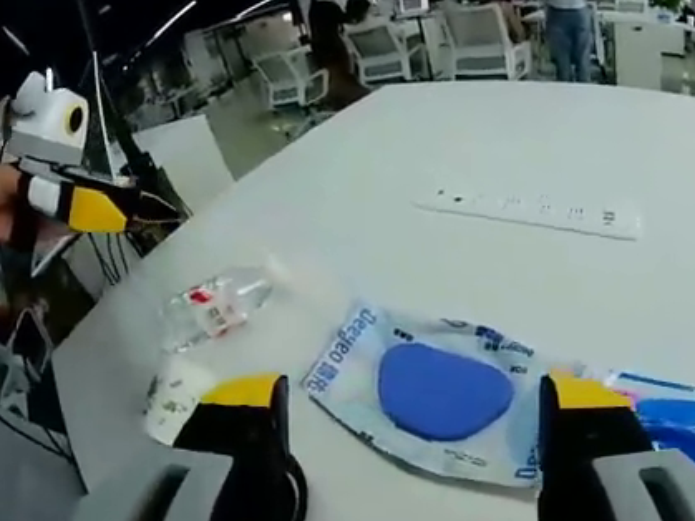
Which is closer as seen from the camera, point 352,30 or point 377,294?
point 377,294

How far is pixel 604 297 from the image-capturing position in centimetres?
25.4

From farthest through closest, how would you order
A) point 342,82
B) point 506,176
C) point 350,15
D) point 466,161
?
point 342,82 > point 350,15 > point 466,161 > point 506,176

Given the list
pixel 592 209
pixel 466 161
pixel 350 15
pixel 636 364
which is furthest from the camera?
pixel 350 15

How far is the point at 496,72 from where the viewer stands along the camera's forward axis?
196.4 cm

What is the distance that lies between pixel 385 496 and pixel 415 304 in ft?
0.61

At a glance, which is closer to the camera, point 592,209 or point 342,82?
point 592,209

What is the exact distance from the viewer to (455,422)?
22.3 cm

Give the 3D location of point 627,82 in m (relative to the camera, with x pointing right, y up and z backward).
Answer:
(2.196, 1.393, -1.844)

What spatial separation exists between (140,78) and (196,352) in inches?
209.42

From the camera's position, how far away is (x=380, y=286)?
1.210 feet

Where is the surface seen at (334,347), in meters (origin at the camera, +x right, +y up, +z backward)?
(-0.013, -0.076, -0.300)

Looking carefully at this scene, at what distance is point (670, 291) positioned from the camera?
8.70 inches

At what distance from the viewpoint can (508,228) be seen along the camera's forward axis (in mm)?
367

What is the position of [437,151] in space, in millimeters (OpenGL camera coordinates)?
(151, 185, -563)

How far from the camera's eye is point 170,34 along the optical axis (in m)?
3.88

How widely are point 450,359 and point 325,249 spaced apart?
23.3 centimetres

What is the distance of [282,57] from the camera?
109.39 inches

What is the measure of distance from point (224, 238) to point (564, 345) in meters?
0.51

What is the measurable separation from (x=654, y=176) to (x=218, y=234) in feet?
2.28

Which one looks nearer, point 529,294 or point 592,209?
point 529,294

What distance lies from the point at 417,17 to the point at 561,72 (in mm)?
1625

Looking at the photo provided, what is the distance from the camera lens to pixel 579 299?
26.5cm
